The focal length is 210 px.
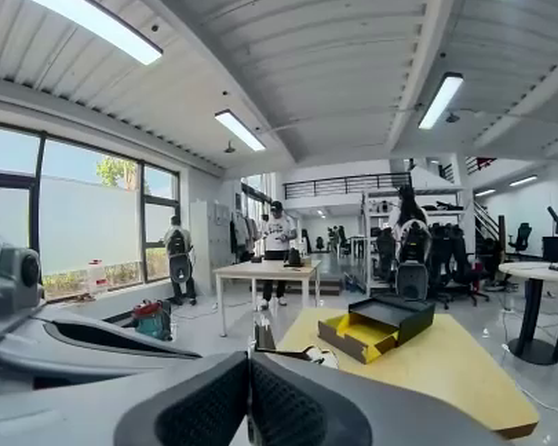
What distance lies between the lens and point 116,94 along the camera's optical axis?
5.533m

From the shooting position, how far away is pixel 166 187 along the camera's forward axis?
10.550 metres

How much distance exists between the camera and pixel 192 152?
10.896 m

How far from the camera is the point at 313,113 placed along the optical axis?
8.453 m

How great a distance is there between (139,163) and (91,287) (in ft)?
20.463

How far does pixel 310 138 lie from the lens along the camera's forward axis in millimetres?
10484

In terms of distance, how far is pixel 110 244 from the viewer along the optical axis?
284.64 inches

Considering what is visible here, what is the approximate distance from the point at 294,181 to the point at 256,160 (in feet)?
9.754

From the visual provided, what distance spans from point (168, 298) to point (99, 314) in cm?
341.7

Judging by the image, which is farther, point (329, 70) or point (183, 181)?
point (183, 181)

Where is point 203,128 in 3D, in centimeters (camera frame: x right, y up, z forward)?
(-328.1, 434.6, 889.4)

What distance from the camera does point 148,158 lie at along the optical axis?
9102mm

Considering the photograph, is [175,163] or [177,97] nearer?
[177,97]

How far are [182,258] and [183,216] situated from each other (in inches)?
117.54

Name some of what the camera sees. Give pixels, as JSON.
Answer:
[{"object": "container", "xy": [375, 324]}]

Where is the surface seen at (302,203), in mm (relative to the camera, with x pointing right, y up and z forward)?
(1539, 1320, 13986)

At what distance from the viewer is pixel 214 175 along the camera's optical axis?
12925 millimetres
